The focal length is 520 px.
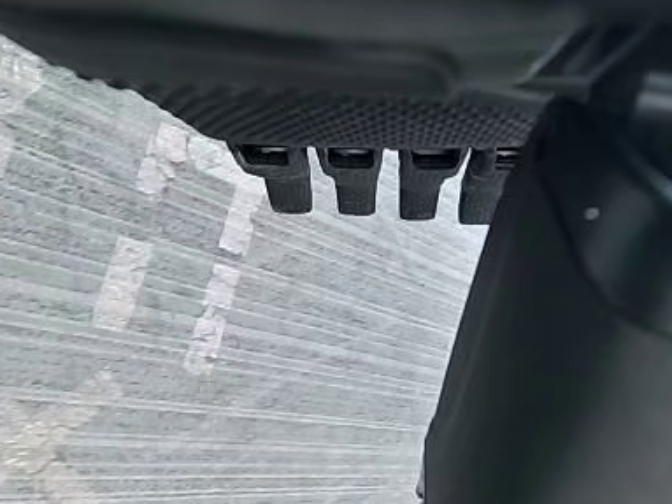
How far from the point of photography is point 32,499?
1.940ft

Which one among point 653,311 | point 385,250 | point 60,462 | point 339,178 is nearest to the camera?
point 653,311

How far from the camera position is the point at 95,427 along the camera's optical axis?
629 mm

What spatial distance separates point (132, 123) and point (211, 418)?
0.380 metres

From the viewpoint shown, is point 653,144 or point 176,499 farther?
point 176,499

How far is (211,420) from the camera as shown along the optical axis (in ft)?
2.332

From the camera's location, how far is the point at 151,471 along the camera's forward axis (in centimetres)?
66.6

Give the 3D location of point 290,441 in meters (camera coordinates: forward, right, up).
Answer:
(0.782, -0.068, -0.288)

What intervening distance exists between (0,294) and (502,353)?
2.085 feet

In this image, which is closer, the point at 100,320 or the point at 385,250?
the point at 100,320

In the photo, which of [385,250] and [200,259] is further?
[385,250]

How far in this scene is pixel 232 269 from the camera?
2.392 ft

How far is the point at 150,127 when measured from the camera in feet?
2.177

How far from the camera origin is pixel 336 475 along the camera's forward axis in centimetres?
83.2

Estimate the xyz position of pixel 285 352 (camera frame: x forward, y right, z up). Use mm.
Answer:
(779, -73, -150)

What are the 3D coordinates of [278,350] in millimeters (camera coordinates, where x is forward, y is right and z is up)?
(770, -83, -145)

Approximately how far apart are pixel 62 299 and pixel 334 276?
36.6 cm

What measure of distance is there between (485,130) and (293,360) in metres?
0.742

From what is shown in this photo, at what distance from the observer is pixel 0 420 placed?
1.891ft

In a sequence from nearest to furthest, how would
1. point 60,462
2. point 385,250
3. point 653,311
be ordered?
1. point 653,311
2. point 60,462
3. point 385,250

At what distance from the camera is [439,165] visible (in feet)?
0.347

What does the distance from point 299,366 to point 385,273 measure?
0.717ft

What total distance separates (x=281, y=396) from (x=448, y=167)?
2.342 ft
